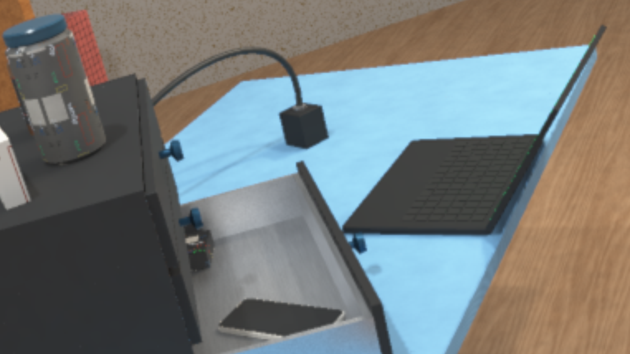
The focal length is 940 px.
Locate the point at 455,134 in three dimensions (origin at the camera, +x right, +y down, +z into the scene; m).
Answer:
(0.225, -0.068, 1.608)

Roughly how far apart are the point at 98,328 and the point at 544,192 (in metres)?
2.02

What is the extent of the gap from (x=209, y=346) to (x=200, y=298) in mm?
126

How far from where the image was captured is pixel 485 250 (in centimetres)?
123.3

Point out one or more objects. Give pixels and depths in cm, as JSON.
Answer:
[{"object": "jar", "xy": [53, 90], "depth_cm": 97.6}, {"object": "box", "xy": [0, 164], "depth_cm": 90.6}, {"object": "laptop", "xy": [453, 181], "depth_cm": 141.4}, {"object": "phone", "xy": [276, 318], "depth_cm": 114.4}]

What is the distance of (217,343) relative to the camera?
3.719 feet

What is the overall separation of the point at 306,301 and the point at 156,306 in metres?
0.29

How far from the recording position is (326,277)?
1.23 metres

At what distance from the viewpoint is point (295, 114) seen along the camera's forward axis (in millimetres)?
1678

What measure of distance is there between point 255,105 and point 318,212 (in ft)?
2.55

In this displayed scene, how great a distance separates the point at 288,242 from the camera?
1.35 metres

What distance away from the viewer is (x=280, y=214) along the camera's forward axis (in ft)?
4.64

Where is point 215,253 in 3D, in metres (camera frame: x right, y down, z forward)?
(-0.143, 0.111, 1.362)

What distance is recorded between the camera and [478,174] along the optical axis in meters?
1.42

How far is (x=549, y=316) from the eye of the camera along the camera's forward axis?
219.0 centimetres
